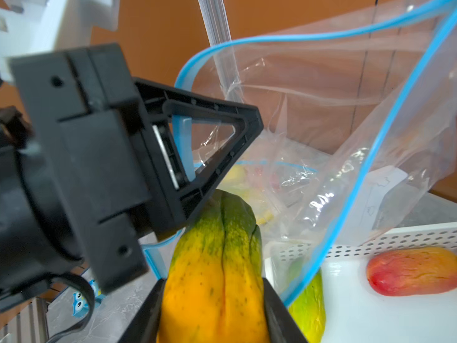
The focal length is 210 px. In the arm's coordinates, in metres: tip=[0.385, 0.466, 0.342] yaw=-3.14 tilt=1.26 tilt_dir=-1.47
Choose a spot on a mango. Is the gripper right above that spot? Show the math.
Mango: pixel (212, 246)
Where the gripper would land: (214, 289)
Error right in the picture ~ 0.005 m
Error up in the picture ~ 0.010 m
Picture right, in the arm's axes = (cos(yaw), sin(yaw)) = (cos(-3.14), sin(-3.14)) = (-1.000, -0.002)
Picture up, in the arm's axes = (-sin(yaw), cos(yaw)) = (0.002, -1.000)
Move = error right * picture right + error up * picture up = 0.005 * (-1.000, -0.002) + 0.010 * (0.002, -1.000) = (-0.005, -0.010) m
New position = tip + move = (0.385, 0.466) + (-0.005, -0.010) = (0.380, 0.456) m
Length of the move = sqrt((-0.005)**2 + (-0.010)**2) = 0.011 m
Lined up (within 0.02 m)? 0.011 < 0.02, so yes
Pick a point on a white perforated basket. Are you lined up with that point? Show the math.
White perforated basket: pixel (438, 234)
Where the gripper would land: (214, 289)
Error right in the picture ~ 0.260 m
Error up in the picture ~ 0.126 m
Picture right, in the arm's axes = (cos(yaw), sin(yaw)) = (cos(-3.14), sin(-3.14)) = (-1.000, -0.002)
Picture up, in the arm's axes = (-sin(yaw), cos(yaw)) = (0.002, -1.000)
Move = error right * picture right + error up * picture up = 0.260 * (-1.000, -0.002) + 0.126 * (0.002, -1.000) = (-0.260, -0.127) m
New position = tip + move = (0.385, 0.466) + (-0.260, -0.127) = (0.125, 0.339) m
Length of the move = sqrt((-0.260)**2 + (-0.127)**2) = 0.289 m
Lined up (within 0.02 m)? 0.289 >= 0.02, so no
